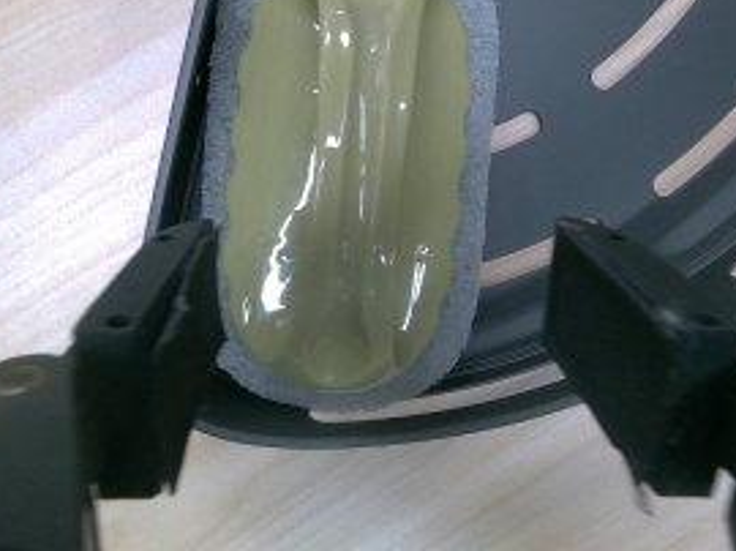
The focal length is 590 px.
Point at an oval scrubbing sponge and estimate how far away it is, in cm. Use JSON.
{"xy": [353, 94], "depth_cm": 14.5}
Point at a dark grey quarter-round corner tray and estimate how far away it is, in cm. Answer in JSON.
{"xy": [617, 132], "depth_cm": 19.0}
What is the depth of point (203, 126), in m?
0.180
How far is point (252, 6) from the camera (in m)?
0.157
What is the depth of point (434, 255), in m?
0.157
